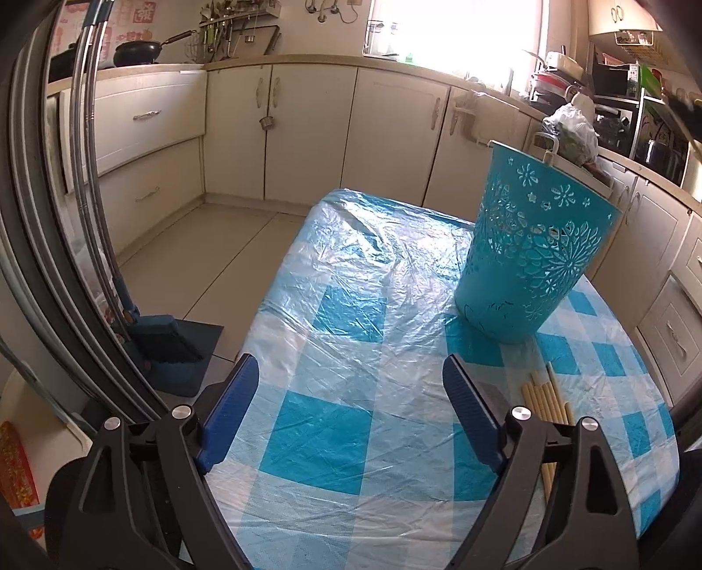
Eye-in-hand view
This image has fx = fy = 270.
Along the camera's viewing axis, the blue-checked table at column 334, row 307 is 22.6 centimetres out.
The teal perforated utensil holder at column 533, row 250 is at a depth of 16.3 centimetres.
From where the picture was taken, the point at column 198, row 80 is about 80.3 centimetres away.
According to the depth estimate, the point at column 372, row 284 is 25.7 centimetres from the camera.
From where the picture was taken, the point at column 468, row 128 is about 86.9 centimetres away.
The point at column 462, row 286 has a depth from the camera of 24.6 centimetres.
